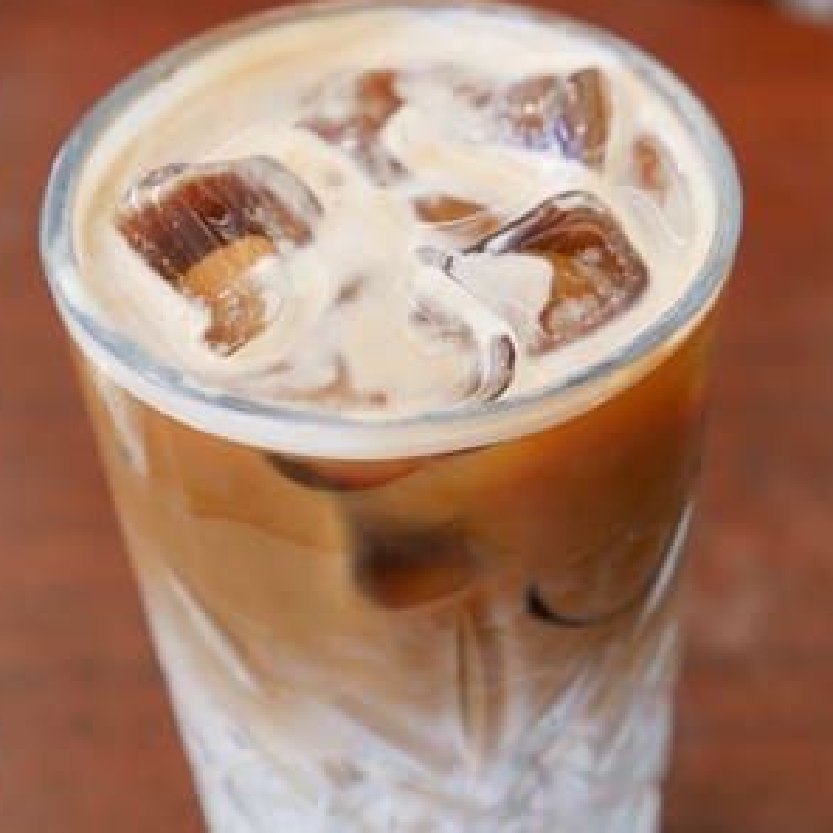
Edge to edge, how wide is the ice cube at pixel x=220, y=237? 2.2 cm
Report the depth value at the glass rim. 30.2 cm
